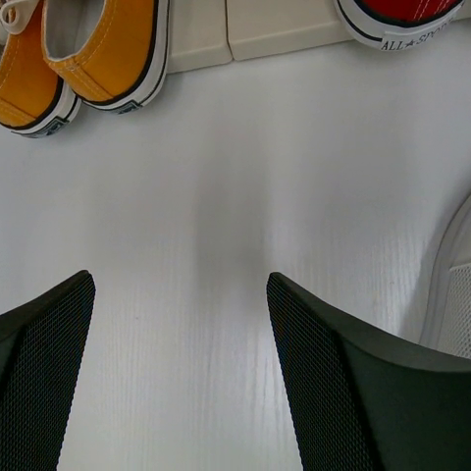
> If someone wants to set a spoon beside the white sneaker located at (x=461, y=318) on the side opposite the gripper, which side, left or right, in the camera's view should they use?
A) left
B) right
B
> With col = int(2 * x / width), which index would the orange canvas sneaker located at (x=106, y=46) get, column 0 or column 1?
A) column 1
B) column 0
B
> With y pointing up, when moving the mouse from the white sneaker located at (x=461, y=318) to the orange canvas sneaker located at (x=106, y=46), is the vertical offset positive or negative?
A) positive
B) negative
A
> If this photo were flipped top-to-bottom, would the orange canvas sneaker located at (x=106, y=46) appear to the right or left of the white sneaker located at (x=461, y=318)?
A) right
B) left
B
